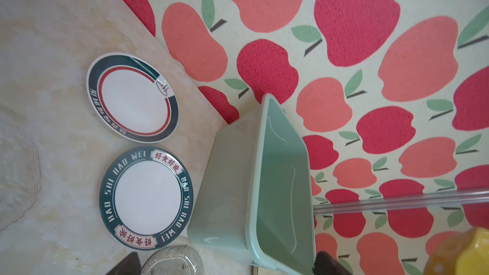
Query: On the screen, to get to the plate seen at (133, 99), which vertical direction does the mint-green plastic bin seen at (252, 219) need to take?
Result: Up.
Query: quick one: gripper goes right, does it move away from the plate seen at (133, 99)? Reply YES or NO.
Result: YES.
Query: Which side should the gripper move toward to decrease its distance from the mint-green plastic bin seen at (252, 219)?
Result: Right.
